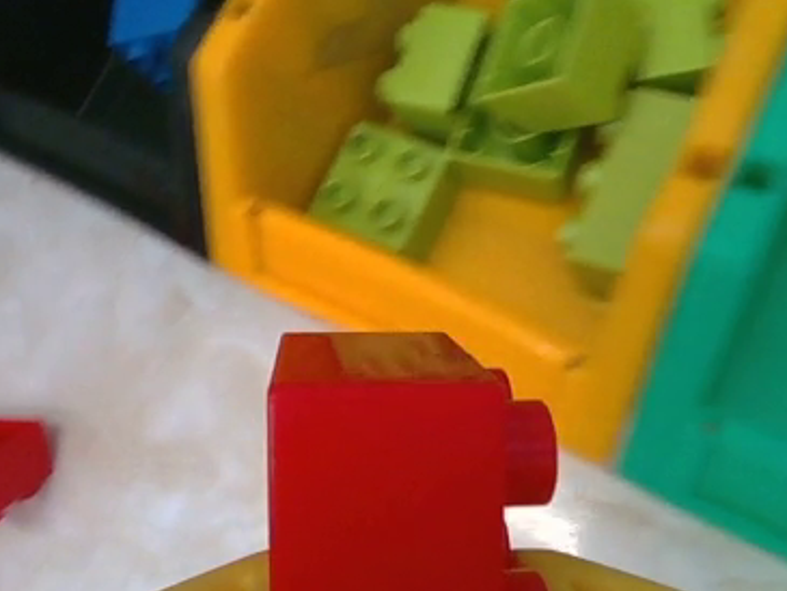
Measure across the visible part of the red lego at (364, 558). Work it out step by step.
Actual size ≈ 1.9 cm
Opposite edges: (270, 558), (514, 558)
Size in pixels = 514 − 270 = 244 px
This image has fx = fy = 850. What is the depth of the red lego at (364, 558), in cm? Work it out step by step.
Distance = focal length × actual size / size in pixels = 850 × 1.9 / 244 = 6.6 cm
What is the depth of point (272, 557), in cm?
6.6
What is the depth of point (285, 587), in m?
0.066
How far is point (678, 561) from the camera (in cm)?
20.8
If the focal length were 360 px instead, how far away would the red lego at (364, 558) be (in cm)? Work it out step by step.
Distance = focal length × actual size / size in pixels = 360 × 1.9 / 244 = 2.8 cm
